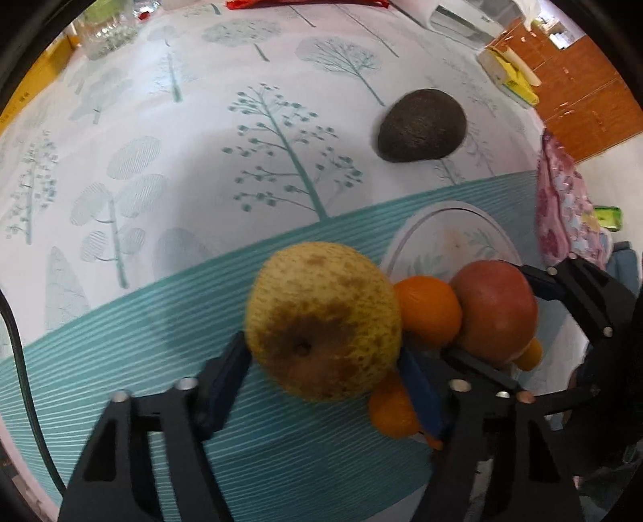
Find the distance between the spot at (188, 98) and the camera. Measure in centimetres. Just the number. 13.4
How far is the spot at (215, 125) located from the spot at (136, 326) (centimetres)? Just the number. 13.8
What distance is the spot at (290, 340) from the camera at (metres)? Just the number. 0.086
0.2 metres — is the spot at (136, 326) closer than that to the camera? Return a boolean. true
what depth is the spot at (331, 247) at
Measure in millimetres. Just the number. 96
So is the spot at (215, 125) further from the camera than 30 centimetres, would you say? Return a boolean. false
